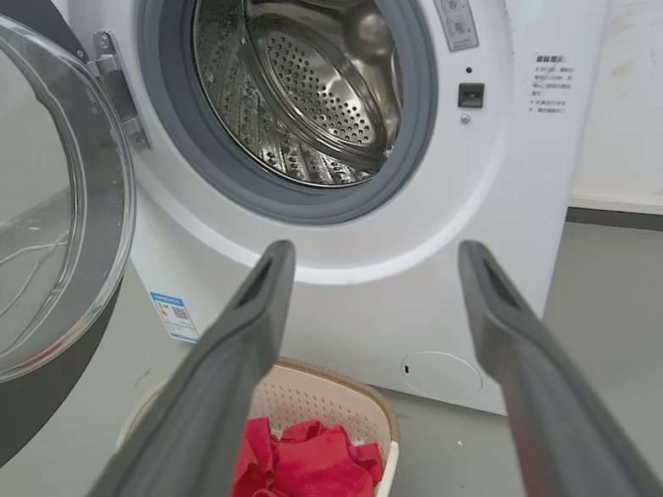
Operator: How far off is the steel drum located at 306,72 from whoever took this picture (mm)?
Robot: 811
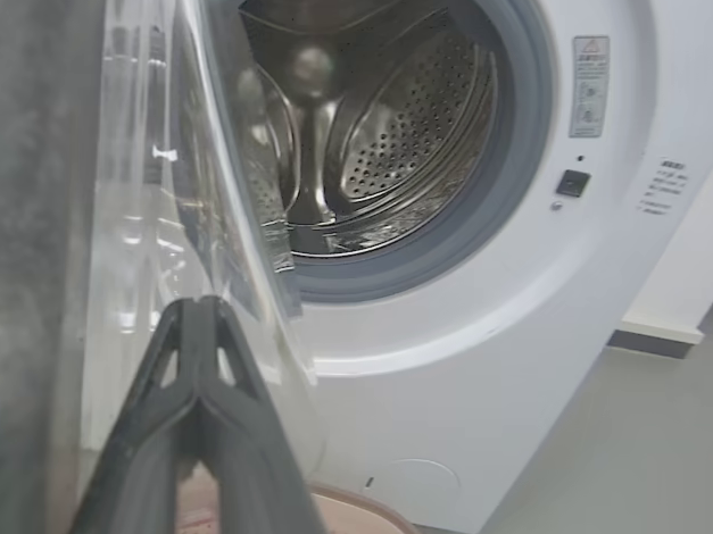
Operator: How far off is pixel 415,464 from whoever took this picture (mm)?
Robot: 687
